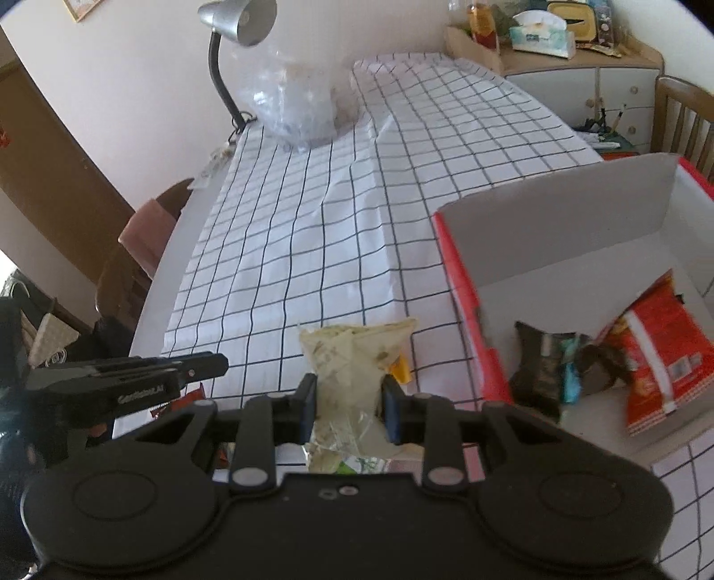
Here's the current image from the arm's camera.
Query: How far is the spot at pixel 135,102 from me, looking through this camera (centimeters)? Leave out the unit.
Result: 76.5
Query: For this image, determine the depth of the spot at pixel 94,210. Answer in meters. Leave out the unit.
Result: 1.781
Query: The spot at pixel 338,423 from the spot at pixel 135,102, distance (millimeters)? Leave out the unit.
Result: 1184
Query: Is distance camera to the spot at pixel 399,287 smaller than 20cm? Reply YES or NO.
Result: NO.
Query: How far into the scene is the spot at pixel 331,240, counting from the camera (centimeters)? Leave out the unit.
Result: 43.2
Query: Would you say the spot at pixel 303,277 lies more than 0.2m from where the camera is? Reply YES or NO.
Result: YES.
